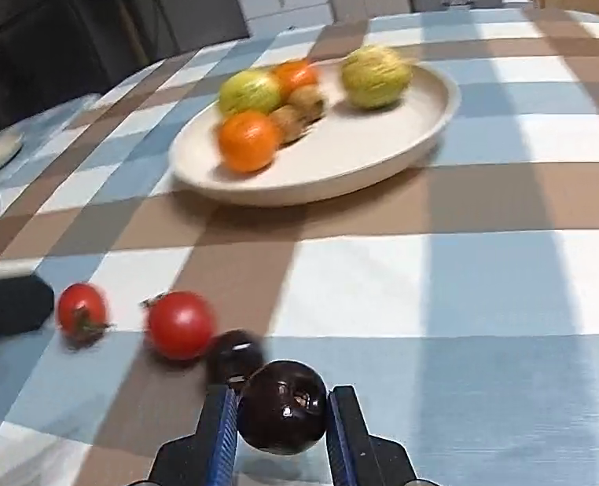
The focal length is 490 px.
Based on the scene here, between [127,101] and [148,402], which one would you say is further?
[127,101]

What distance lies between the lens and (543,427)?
0.535ft

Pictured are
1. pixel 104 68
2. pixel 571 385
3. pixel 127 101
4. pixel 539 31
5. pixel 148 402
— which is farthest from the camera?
pixel 104 68

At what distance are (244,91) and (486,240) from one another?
23.3 centimetres

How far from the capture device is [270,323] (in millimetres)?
245

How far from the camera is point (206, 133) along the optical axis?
41.5cm

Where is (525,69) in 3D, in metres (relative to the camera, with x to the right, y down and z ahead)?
(0.228, -0.179, 0.429)

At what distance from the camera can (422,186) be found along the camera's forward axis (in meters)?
0.31

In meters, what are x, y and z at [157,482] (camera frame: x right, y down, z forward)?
(-0.026, 0.044, 0.079)

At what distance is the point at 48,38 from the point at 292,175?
8.606 feet

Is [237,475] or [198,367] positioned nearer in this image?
[237,475]

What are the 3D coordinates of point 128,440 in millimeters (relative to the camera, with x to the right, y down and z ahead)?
(-81, 93, 205)

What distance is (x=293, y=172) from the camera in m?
0.35

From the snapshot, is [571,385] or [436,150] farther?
[436,150]

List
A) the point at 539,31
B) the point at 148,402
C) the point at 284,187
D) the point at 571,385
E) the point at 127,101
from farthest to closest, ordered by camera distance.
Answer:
the point at 127,101
the point at 539,31
the point at 284,187
the point at 148,402
the point at 571,385

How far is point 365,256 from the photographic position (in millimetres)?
268

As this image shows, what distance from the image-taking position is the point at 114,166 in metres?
0.47

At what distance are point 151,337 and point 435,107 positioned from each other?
277mm

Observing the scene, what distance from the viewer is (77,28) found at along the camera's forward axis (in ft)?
7.25

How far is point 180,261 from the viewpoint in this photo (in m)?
0.31

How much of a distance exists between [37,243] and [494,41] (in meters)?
0.54

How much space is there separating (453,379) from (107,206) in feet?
1.08

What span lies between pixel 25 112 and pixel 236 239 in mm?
3034
